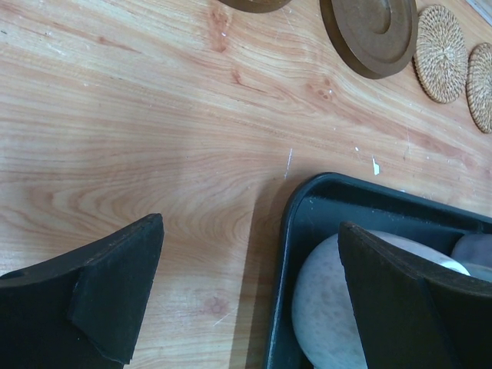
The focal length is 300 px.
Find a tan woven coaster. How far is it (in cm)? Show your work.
Pixel: (479, 84)
Edges: (479, 44), (479, 127)
Apparent span = 127 − 44 = 83 px
Real span ≈ 9.4 cm
Distance from the camera = focal length × real span / apparent span = 300 × 9.4 / 83 = 34.0 cm
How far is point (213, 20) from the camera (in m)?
0.18
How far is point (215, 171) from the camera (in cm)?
18.0
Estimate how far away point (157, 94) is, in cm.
16.3
